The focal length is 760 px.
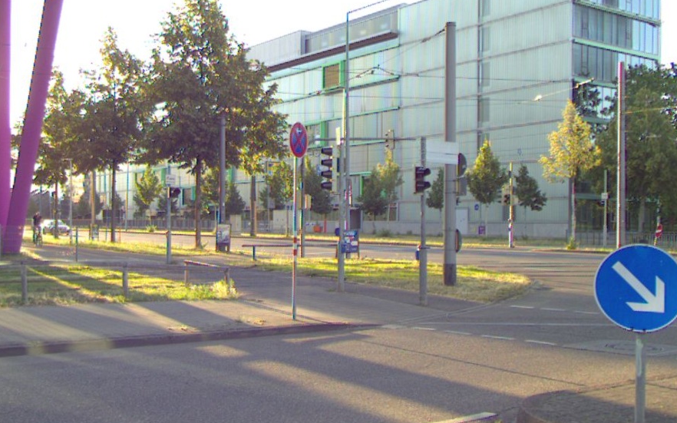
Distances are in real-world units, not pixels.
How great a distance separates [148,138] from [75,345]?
28850mm

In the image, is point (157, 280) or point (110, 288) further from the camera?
point (157, 280)

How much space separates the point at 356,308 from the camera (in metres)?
14.9

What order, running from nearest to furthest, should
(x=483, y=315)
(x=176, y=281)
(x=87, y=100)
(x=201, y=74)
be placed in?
(x=483, y=315) < (x=176, y=281) < (x=201, y=74) < (x=87, y=100)

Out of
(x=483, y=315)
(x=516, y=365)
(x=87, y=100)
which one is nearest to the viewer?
(x=516, y=365)

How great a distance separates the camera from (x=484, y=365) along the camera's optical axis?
8.85 metres

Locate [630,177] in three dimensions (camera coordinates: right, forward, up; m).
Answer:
(22.25, 64.27, 2.53)

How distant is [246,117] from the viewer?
36535mm

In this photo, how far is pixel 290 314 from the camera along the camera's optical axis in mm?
12747

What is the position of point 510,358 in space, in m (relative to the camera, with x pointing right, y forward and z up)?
(1.94, 9.27, -1.65)

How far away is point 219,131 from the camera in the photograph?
3521 centimetres

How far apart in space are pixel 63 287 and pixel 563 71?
69.1 m

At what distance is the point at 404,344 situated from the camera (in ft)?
33.3

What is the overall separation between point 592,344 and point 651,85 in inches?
2665

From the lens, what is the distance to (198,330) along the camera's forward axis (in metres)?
10.9

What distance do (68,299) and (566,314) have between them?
894cm

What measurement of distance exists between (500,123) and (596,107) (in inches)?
424

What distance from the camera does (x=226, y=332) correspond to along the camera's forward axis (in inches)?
440

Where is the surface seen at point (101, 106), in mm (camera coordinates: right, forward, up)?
(-14313, 44102, 6138)

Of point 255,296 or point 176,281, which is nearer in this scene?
point 255,296

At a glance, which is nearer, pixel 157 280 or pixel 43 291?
pixel 43 291

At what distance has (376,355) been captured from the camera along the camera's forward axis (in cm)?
927

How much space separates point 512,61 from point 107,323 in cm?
7600
